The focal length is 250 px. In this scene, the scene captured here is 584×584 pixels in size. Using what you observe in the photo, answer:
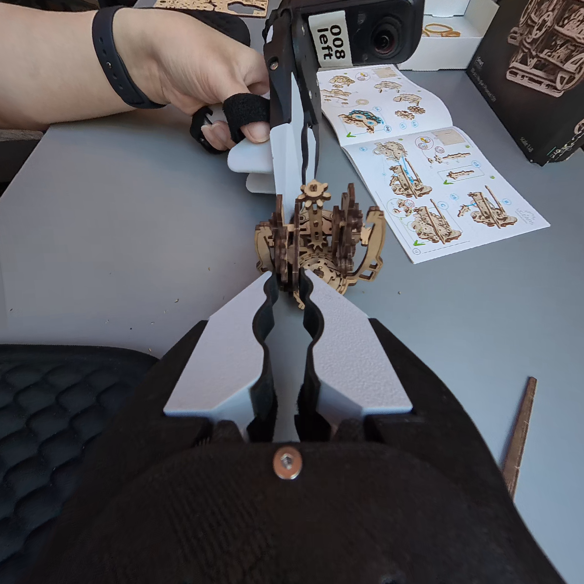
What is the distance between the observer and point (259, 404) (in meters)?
0.074

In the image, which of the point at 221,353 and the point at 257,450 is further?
the point at 221,353

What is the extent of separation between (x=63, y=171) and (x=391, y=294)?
316 mm

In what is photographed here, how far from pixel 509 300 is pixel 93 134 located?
1.363 feet

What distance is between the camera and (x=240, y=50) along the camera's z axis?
0.624ft

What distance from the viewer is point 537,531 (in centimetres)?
12.8

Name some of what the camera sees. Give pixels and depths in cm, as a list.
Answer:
- grey table [126, 221]: 20.8 cm

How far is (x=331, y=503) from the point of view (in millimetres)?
45

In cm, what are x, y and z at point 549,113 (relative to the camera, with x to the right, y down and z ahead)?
(25.1, -17.4, 23.9)

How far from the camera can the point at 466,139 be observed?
0.269 meters

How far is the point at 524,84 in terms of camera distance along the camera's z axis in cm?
26.0

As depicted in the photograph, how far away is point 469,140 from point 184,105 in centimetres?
29.5

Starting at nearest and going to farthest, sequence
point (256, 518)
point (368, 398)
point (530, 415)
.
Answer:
point (256, 518) → point (368, 398) → point (530, 415)

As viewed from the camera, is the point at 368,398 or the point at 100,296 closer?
the point at 368,398

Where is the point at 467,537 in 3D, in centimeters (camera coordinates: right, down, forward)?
(2.9, 4.1, 4.1)

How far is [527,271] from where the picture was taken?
0.199 metres

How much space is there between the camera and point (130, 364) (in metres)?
0.142

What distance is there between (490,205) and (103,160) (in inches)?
14.71
